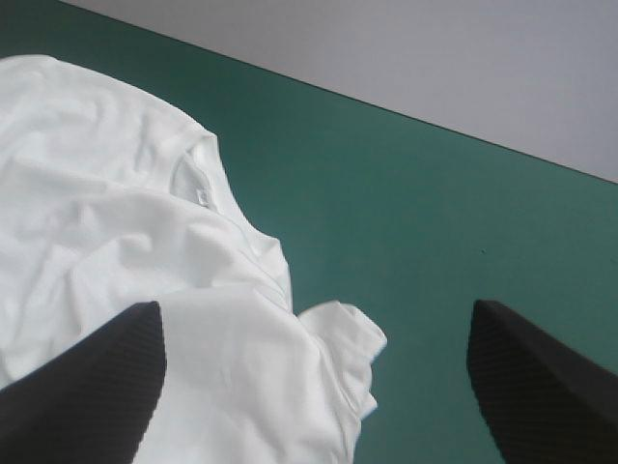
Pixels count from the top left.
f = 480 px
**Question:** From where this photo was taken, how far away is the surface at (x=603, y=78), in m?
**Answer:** The camera sees the surface at (x=603, y=78) at a depth of 0.627 m.

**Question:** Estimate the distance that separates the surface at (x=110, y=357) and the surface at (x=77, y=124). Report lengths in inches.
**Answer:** The segment joining the surface at (x=110, y=357) and the surface at (x=77, y=124) has a length of 16.1 in.

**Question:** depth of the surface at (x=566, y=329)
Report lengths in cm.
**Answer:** From the lens, the surface at (x=566, y=329) is about 46.7 cm away.

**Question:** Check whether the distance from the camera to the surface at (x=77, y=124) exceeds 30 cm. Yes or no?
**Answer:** Yes

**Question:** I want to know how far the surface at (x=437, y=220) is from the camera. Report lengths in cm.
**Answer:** The distance from the camera to the surface at (x=437, y=220) is 50.4 cm.

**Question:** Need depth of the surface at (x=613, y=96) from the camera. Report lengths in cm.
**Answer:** The estimated depth of the surface at (x=613, y=96) from the camera is 61.7 cm.

